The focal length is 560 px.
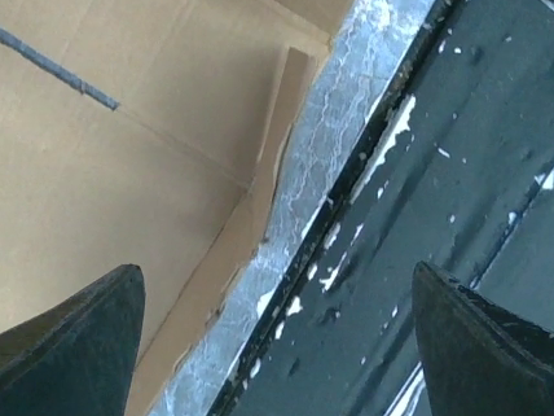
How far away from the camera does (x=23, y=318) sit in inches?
9.50

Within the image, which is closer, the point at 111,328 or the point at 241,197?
the point at 111,328

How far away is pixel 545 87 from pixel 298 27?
0.306 feet

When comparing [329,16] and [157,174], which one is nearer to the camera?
[329,16]

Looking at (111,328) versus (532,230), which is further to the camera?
(532,230)

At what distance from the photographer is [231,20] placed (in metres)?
0.207

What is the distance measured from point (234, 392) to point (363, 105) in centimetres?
13.2

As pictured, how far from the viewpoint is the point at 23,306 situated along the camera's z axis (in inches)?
9.45

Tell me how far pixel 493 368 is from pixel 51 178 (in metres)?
0.190

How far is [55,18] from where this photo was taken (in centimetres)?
21.2

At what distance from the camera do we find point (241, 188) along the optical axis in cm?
22.1

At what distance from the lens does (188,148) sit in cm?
21.9

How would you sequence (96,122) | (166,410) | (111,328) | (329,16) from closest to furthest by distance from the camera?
(111,328) → (329,16) → (96,122) → (166,410)

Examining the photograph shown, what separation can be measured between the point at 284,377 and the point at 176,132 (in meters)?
0.112

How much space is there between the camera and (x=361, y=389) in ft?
0.773

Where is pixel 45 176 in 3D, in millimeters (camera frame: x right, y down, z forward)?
(-93, -12, 226)

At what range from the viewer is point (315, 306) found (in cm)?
23.0

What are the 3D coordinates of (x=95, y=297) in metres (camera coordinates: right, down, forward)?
(-0.038, 0.019, 0.118)

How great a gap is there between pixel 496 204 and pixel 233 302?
0.367 feet

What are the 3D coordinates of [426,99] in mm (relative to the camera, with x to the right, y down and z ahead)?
(56, -41, 208)

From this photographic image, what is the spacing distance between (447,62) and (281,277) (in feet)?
0.344

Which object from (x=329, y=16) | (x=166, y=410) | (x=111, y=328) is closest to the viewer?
(x=111, y=328)

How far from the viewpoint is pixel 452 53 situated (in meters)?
0.204
